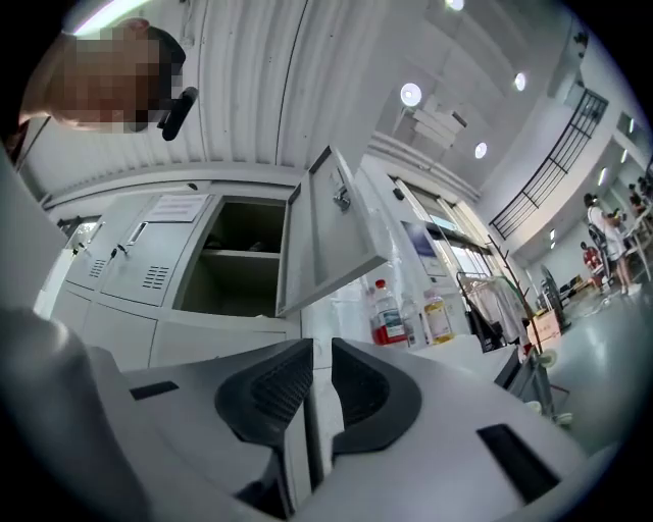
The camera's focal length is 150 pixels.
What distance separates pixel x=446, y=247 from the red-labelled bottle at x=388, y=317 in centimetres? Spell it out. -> Two hundred fifty-two centimetres.
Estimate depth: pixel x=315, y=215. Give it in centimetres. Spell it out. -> Thirty-four centimetres.
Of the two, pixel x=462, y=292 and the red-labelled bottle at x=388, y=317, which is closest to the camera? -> The red-labelled bottle at x=388, y=317.
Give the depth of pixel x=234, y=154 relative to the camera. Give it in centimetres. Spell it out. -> One hundred seventeen centimetres.
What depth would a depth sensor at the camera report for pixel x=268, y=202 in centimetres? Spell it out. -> Fifty-four centimetres.
